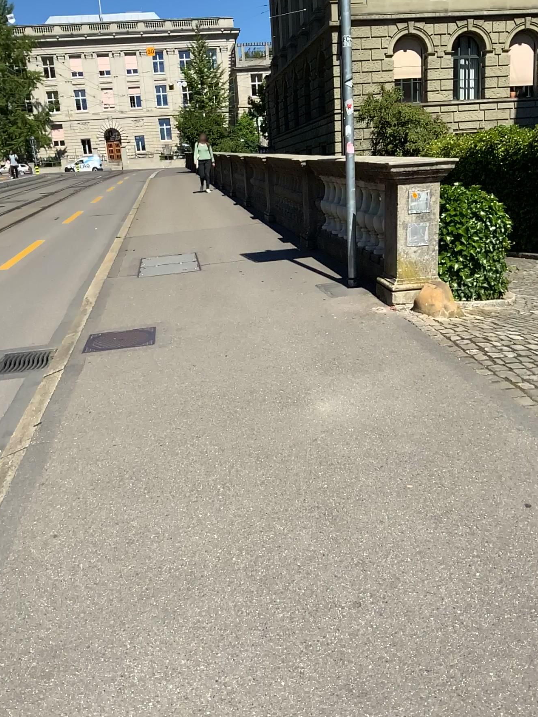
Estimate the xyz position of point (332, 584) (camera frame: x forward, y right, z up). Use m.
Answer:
(2.00, 0.20, -0.70)

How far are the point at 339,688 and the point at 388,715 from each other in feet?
0.46

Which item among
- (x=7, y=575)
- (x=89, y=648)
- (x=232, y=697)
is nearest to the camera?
(x=232, y=697)

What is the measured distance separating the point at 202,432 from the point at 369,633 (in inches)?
60.3

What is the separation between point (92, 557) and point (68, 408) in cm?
150

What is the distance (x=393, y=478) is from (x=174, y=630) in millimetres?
1092

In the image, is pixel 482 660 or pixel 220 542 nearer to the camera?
pixel 482 660

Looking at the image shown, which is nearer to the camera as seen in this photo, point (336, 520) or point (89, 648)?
point (89, 648)

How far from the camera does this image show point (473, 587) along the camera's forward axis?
6.35ft

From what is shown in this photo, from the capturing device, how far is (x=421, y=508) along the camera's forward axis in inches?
92.9

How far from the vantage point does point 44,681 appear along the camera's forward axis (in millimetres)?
1728

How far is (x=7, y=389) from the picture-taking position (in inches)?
159

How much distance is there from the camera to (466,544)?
213 cm

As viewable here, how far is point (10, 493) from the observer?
272 cm

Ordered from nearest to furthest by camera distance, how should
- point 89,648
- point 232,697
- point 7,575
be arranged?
point 232,697
point 89,648
point 7,575

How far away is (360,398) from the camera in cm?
338

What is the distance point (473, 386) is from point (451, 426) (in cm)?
51

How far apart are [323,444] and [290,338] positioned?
1.75 meters

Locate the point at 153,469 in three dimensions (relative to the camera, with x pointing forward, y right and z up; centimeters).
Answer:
(282, -50, -48)

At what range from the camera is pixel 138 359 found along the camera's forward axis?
14.1ft

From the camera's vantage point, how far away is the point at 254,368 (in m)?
3.97

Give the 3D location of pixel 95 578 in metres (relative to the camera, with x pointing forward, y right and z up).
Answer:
(2.13, -0.57, -0.72)
